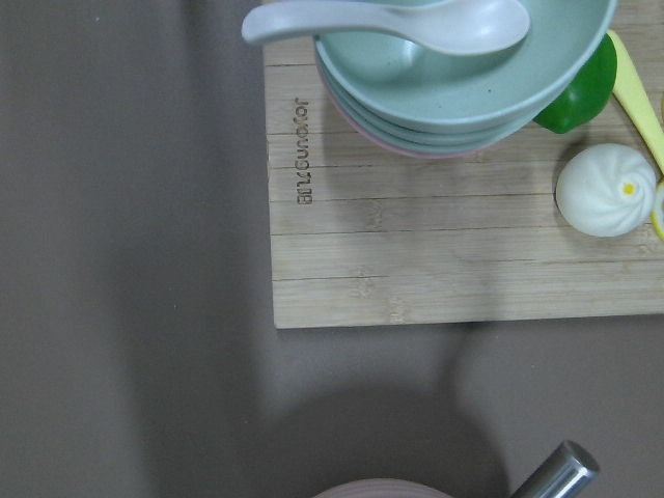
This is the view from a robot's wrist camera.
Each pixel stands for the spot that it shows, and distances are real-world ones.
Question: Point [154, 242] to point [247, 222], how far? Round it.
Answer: About 7 centimetres.

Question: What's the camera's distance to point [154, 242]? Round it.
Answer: Somewhere near 33 centimetres.

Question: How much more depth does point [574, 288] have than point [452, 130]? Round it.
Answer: Around 12 centimetres deeper.

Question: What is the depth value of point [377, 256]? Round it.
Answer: It's about 32 centimetres away.

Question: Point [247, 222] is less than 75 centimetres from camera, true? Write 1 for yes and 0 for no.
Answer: 1

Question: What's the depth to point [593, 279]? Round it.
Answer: 33 centimetres.

